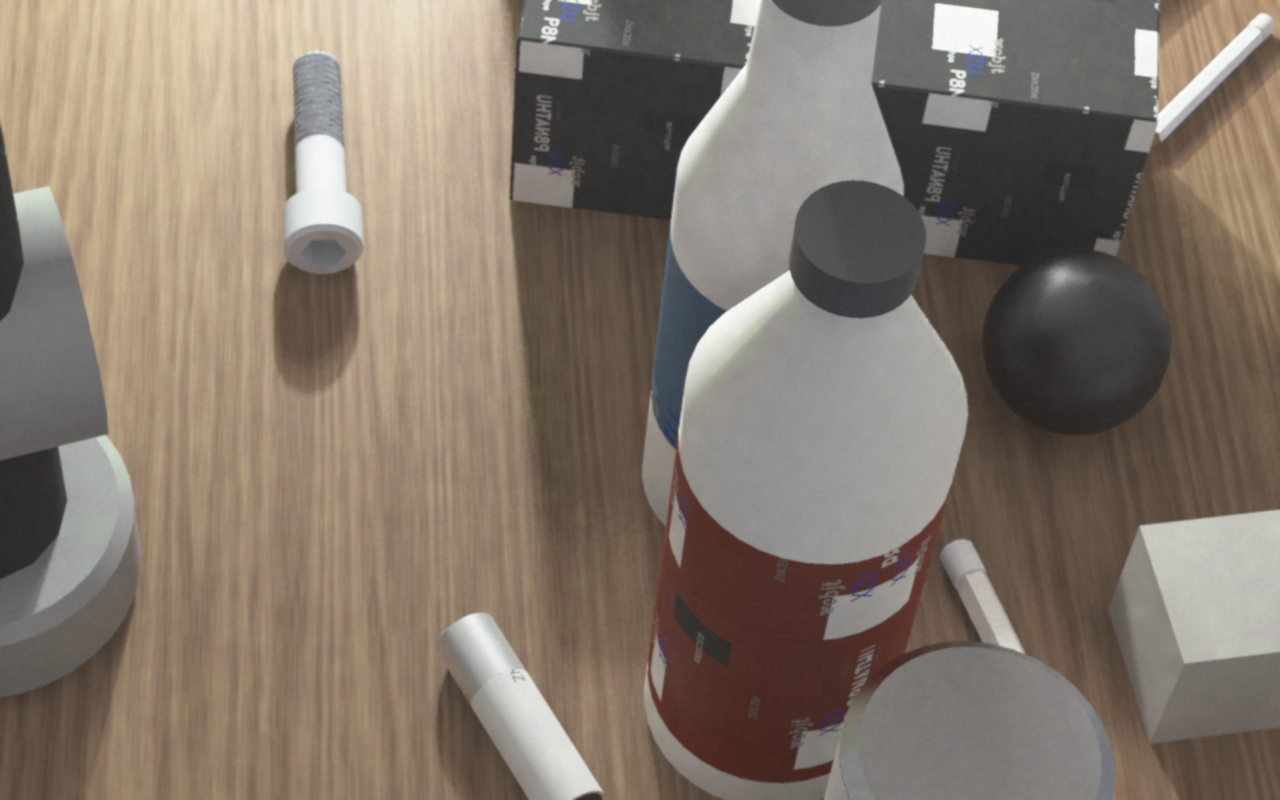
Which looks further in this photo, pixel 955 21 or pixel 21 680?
pixel 955 21

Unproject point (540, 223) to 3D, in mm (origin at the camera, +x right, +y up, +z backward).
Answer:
(-32, 56, -928)

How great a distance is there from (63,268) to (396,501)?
168 millimetres

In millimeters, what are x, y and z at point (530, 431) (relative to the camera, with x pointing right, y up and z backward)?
(-33, -10, -881)

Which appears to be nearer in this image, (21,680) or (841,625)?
(841,625)

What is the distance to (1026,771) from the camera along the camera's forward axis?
68.4 cm

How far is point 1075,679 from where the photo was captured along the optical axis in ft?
2.76

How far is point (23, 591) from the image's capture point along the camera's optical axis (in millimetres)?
796

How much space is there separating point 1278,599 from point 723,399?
0.20m

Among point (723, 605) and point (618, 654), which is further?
point (618, 654)

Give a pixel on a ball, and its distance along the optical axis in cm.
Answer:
(1076, 341), 85.1 cm

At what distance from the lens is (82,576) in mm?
800

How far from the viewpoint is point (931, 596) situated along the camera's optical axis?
2.807 feet

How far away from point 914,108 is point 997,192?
0.05 meters

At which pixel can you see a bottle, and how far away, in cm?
[802, 502], 68.9 cm

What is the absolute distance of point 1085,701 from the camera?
70.0 cm

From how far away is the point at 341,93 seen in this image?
3.072ft

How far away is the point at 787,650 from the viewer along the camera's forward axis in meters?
0.74

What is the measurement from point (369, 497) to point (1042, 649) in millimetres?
203
